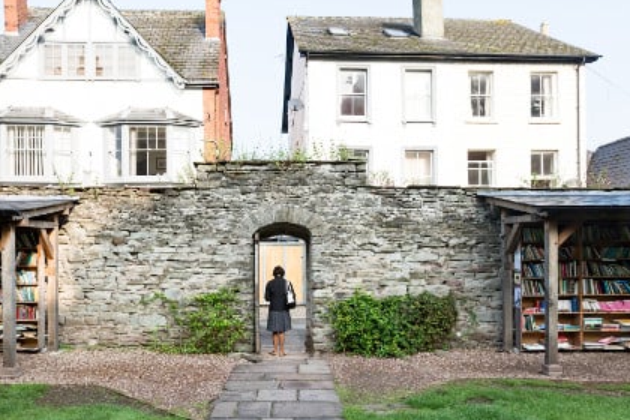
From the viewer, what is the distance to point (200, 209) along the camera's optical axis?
10807 millimetres

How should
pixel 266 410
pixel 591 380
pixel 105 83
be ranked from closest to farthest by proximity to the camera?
1. pixel 266 410
2. pixel 591 380
3. pixel 105 83

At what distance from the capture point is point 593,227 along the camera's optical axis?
11161mm

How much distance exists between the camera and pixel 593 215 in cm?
941

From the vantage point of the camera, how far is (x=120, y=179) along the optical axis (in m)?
16.9

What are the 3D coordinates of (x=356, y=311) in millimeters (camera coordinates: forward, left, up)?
(10564, -748, -1871)

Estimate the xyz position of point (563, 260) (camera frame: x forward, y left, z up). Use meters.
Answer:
(11.01, -4.62, -0.96)

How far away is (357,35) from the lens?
20274 millimetres

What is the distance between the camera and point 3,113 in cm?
1650

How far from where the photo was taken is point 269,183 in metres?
10.8

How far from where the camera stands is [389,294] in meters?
10.9

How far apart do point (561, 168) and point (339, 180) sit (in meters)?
11.9

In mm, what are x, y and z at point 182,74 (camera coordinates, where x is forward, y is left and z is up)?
(17603, 4046, 4093)

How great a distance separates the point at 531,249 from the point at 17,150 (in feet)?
46.9

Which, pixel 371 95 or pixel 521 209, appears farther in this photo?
pixel 371 95

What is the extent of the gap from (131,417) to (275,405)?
176 cm

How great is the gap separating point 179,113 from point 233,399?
459 inches

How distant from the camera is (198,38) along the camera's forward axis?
1906cm

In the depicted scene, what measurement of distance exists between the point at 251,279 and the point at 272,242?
8367 mm

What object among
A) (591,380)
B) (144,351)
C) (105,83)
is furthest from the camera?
(105,83)

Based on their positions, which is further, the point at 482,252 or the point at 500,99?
the point at 500,99

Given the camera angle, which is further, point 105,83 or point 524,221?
point 105,83

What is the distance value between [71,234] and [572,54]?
54.7 feet
